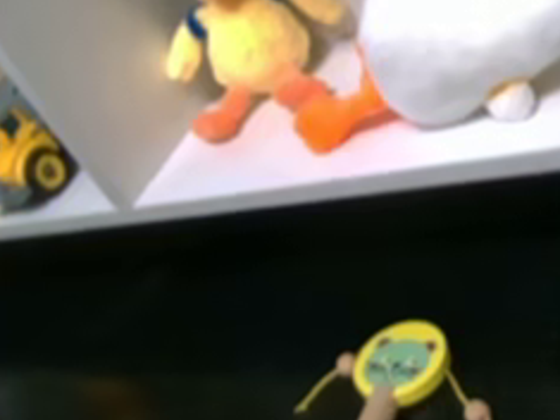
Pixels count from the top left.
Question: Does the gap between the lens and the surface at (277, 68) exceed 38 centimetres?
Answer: yep

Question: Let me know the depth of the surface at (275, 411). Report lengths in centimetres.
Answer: It's roughly 42.9 centimetres from the lens.

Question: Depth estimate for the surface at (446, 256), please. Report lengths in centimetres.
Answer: I'd say 45.0 centimetres.

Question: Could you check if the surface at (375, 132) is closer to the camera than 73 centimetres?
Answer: yep

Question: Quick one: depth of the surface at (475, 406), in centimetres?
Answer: Depth: 35.1 centimetres.

